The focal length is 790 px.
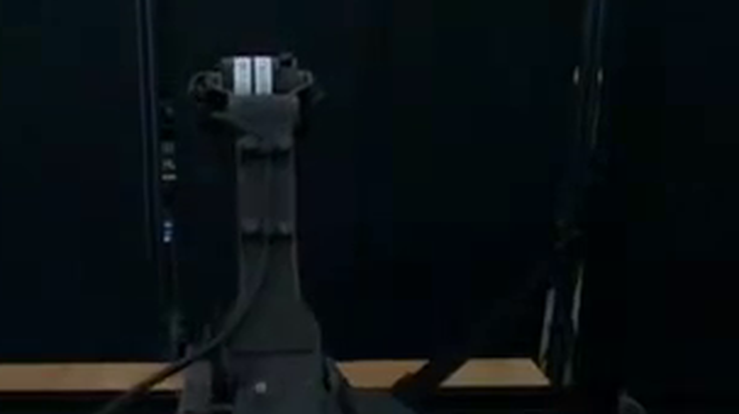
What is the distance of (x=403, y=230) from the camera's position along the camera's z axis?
1.405 metres

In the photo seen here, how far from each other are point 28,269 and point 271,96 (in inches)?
38.92

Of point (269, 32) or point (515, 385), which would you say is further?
point (269, 32)

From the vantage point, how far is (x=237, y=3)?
1.296 meters

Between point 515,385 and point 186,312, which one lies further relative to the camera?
point 186,312

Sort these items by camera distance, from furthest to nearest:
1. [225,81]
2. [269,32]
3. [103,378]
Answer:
[269,32], [103,378], [225,81]

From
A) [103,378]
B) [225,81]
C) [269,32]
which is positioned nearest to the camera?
[225,81]

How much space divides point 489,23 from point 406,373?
0.661 meters

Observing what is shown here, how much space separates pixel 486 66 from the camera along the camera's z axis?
1.359m

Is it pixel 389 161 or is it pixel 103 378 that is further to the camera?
pixel 389 161

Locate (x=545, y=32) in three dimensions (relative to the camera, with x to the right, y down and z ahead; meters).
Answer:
(0.272, -0.276, 1.355)

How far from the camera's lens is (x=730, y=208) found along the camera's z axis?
4.444 ft

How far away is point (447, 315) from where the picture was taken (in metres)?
1.449

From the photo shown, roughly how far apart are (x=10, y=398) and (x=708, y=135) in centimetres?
109.6

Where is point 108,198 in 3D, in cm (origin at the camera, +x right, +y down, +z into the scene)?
(-46.7, -1.7, 136.7)

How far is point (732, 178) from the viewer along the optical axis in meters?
1.348

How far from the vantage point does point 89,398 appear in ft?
2.720

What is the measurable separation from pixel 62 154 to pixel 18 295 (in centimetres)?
29.1

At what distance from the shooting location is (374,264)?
1.415m

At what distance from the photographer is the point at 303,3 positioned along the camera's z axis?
130.6 centimetres

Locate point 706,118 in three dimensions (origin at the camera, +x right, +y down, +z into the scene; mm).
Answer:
(509, -133, 1327)

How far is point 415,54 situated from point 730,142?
1.655 ft

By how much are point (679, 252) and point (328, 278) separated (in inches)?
22.48
